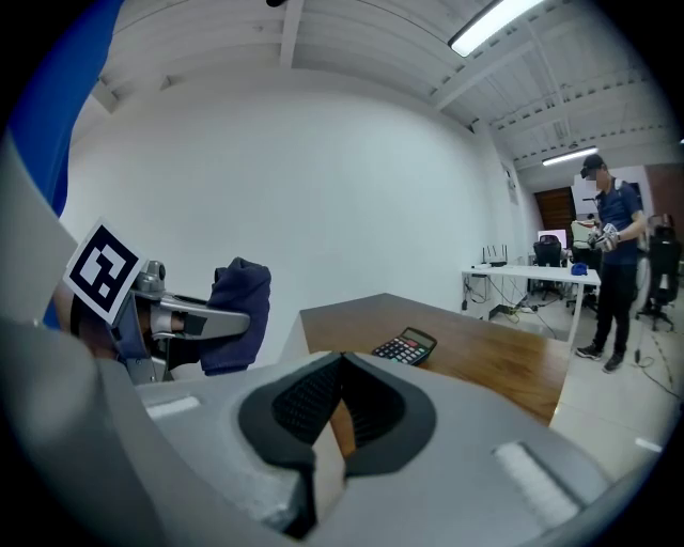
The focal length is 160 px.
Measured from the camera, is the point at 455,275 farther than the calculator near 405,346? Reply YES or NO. YES
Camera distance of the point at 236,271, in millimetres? About 164 mm
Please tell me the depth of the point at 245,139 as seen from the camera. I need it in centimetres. About 74 cm
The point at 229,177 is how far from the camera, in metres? About 0.74 m
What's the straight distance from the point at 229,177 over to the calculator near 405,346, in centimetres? About 115 cm
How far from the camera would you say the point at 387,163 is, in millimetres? About 983 mm
